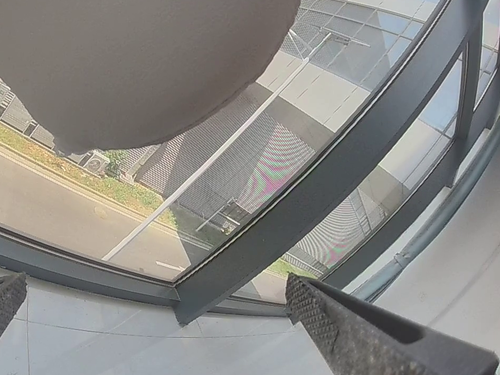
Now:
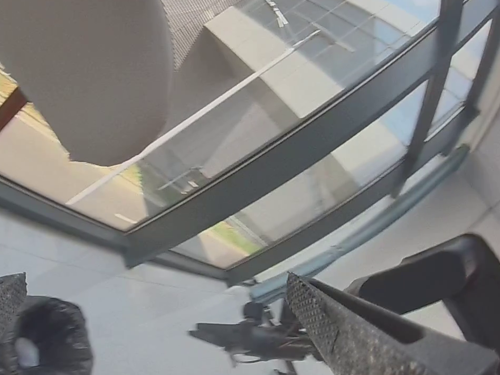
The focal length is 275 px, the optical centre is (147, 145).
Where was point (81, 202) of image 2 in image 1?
[117, 256]
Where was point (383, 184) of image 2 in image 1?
[435, 177]
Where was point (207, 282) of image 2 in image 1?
[269, 323]
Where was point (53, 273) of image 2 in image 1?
[94, 345]
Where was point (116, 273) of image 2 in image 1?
[168, 333]
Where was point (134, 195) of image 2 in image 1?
[173, 240]
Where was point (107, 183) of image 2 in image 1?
[143, 231]
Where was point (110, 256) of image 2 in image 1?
[160, 314]
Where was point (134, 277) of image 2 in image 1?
[189, 334]
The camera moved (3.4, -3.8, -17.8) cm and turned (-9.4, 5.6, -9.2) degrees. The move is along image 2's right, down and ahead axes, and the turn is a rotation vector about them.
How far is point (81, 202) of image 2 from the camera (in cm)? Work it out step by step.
Same point in image 1: (117, 256)
Lens distortion: small
With the camera's turn undone = (117, 256) rotated by (9.4, -5.6, 9.2) degrees = (78, 200)
Shift in x = 78 - 81 = -3 px, too small to triangulate
Depth ≈ 111.8 cm
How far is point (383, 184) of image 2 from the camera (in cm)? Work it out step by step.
Same point in image 1: (435, 177)
Lens distortion: too large to triangulate
Depth ≈ 193.2 cm
